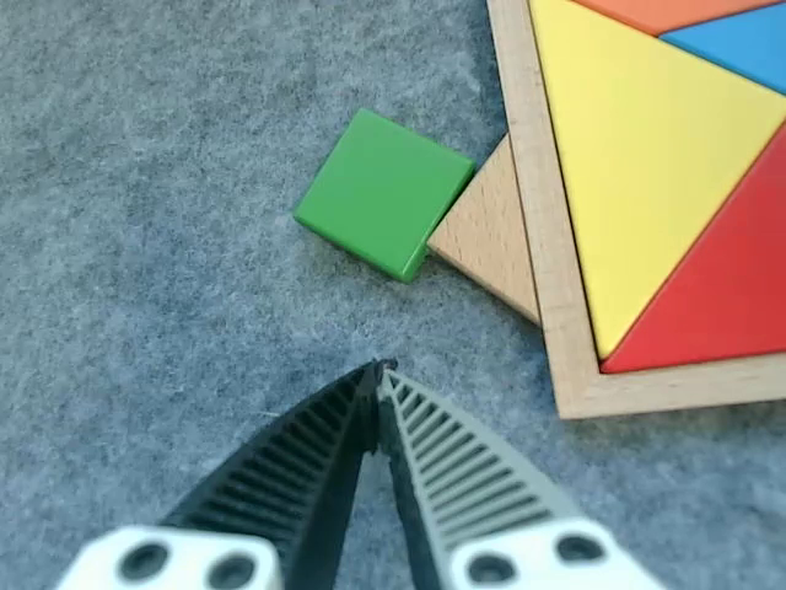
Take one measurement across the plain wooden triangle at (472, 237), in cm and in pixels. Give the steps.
Physical size ≈ 2.4 cm
Endpoints: (427, 245), (523, 229)
Size in pixels = √((523 - 427)² + (245 - 229)²) = 97 px
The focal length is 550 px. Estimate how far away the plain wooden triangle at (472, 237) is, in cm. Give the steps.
Distance = focal length · physical size / size in pixels = 550 · 2.4 / 97 = 13.6 cm
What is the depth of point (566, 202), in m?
0.133
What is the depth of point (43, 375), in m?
0.177
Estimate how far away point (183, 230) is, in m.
0.172
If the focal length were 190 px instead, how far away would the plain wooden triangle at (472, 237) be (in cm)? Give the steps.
Distance = focal length · physical size / size in pixels = 190 · 2.4 / 97 = 4.7 cm
